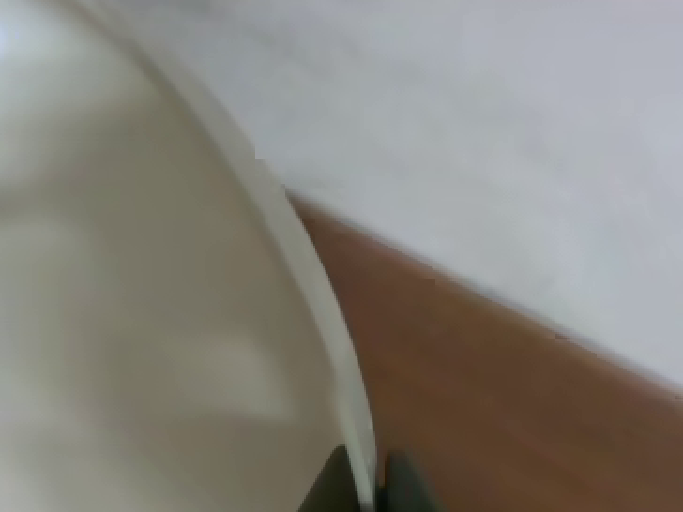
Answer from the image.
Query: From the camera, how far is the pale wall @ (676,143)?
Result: approximately 32.4 cm
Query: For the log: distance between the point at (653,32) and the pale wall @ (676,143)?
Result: approximately 6.2 cm
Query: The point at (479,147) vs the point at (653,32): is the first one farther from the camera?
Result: yes
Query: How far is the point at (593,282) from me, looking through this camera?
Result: approximately 39.7 cm
